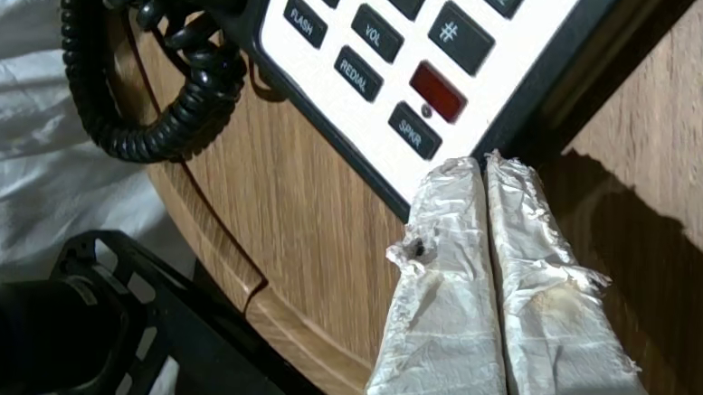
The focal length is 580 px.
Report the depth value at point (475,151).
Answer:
I'd estimate 0.134 meters.
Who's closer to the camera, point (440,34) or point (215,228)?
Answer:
Should be point (440,34).
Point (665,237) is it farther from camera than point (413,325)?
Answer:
yes
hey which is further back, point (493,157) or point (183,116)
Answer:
I think point (183,116).
